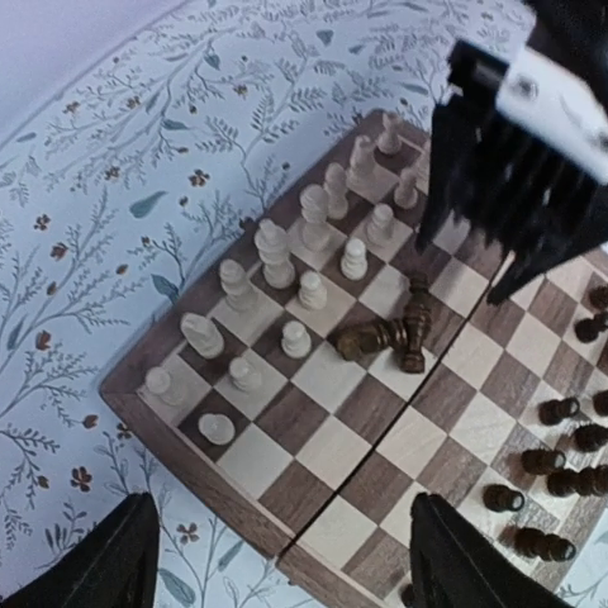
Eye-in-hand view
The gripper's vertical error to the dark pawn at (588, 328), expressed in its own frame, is 0.9 inches down.
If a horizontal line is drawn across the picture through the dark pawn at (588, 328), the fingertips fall below it.
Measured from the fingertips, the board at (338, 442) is 5.1 inches away.
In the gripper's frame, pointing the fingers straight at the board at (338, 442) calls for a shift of 1.1 inches right and 3.0 inches down.
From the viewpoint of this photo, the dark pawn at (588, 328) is 8.6 inches away.
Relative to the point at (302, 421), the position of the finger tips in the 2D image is lower.
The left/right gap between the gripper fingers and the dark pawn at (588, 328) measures 7.3 inches right.
